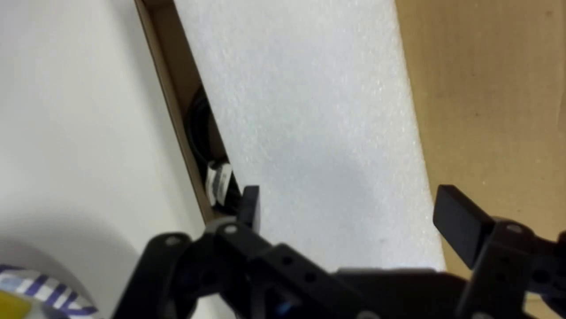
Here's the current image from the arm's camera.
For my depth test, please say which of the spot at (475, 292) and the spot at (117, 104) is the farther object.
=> the spot at (117, 104)
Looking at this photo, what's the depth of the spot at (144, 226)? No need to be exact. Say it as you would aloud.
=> twenty-three centimetres
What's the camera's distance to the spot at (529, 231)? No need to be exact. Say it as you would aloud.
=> eleven centimetres
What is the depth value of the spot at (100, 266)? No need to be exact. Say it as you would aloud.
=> twenty-three centimetres
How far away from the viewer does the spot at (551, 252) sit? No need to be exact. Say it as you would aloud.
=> eleven centimetres
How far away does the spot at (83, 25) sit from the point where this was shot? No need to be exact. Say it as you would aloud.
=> twenty centimetres
